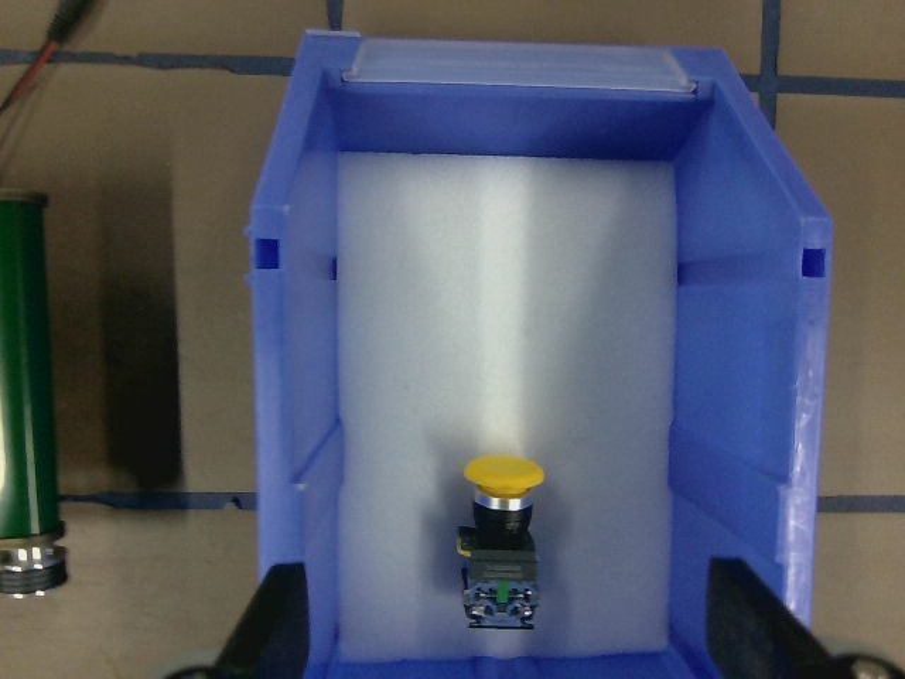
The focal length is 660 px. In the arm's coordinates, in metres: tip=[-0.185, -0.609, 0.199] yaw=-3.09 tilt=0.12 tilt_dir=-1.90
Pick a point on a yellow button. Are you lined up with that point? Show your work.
Yellow button: at (501, 474)
Going straight down, the gripper lands at: (463, 450)
Offset right in the image ≈ 0.017 m
Offset up in the image ≈ -0.009 m
Image right, in the arm's axes = (cos(yaw), sin(yaw)) = (cos(-3.09), sin(-3.09)) = (-0.999, -0.052)
Image up, in the arm's axes = (-sin(yaw), cos(yaw)) = (0.052, -0.999)
Move = offset right × image right + offset up × image up = 0.017 × (-0.999, -0.052) + (-0.009) × (0.052, -0.999) = (-0.017, 0.008) m
New position = tip + move = (-0.185, -0.609) + (-0.017, 0.008) = (-0.202, -0.601) m
Distance to move = √((-0.017)² + 0.008²) = 0.019 m
Lined up (within 0.02 m)? 0.019 < 0.02, so yes
